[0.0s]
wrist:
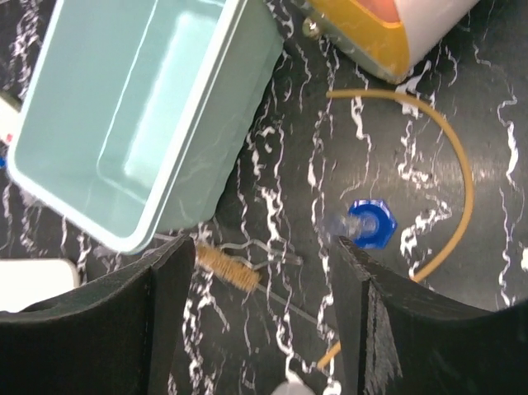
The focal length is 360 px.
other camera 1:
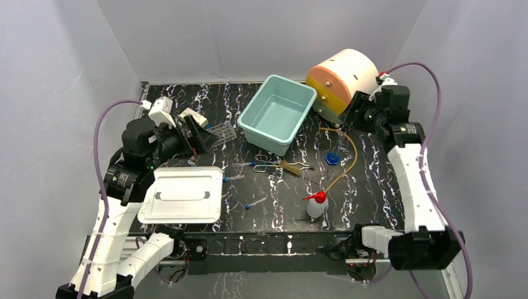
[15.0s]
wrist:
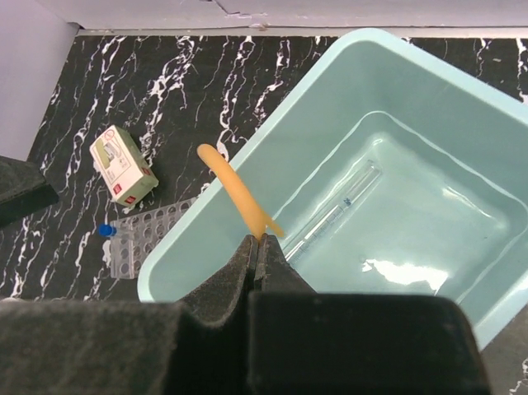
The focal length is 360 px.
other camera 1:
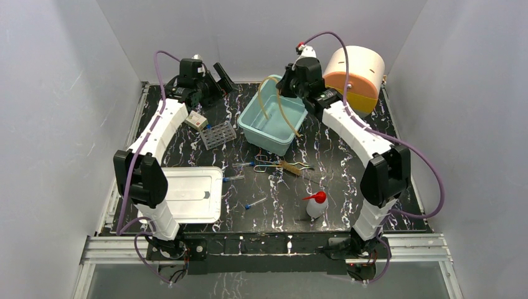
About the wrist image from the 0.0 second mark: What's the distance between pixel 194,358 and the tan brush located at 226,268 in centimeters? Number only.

13.8

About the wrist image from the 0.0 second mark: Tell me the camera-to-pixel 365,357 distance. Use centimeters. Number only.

8.6

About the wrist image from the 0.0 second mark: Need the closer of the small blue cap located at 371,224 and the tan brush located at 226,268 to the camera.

small blue cap

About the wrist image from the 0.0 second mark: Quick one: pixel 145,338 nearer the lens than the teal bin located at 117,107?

Yes.

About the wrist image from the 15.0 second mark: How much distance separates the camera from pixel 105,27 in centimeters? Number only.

65.1

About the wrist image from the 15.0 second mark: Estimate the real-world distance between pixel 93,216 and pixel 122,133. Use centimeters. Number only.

13.2

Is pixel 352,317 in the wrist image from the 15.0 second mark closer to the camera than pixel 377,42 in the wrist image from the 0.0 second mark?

Yes.

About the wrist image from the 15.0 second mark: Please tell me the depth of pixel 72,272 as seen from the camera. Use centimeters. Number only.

53.1

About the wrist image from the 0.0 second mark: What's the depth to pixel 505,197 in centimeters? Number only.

32.8

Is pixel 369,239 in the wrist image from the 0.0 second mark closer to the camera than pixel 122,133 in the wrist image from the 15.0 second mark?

Yes.

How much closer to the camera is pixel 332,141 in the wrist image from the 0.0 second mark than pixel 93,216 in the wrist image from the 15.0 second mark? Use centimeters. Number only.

14.5

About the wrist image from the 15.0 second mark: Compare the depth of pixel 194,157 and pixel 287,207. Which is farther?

pixel 194,157

